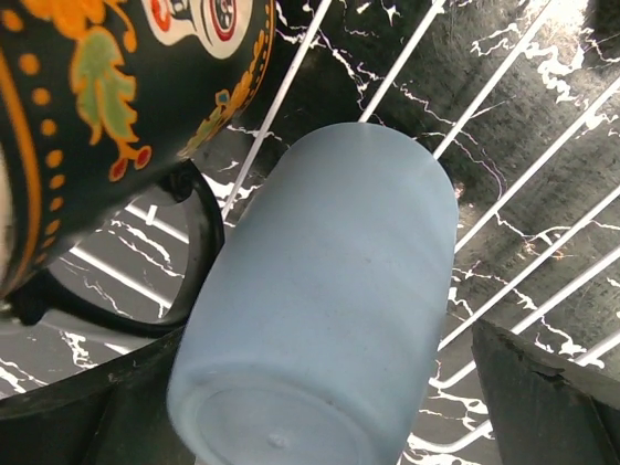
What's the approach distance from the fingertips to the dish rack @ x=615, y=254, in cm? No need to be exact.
5 cm.
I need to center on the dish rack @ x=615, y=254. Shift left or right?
Right.
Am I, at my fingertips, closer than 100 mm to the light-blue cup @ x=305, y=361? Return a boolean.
True
